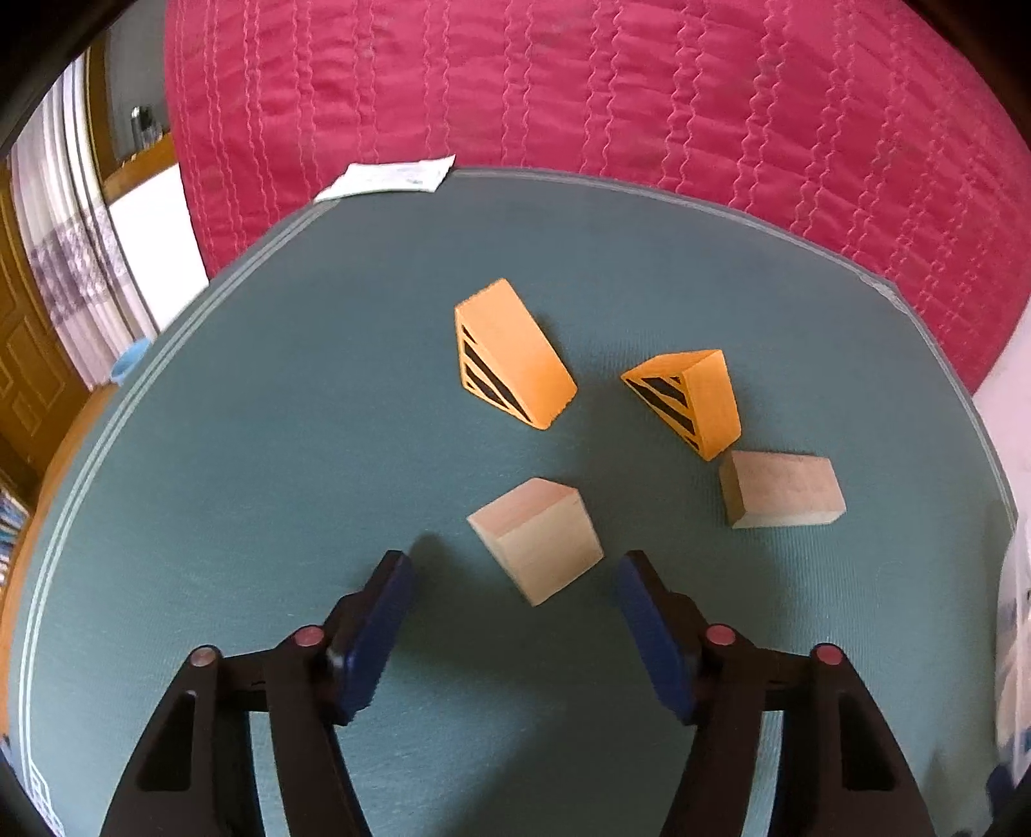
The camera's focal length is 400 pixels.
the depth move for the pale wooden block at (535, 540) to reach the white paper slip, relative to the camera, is farther
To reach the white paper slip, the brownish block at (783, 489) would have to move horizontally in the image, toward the left.
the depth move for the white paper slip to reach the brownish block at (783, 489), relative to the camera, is closer
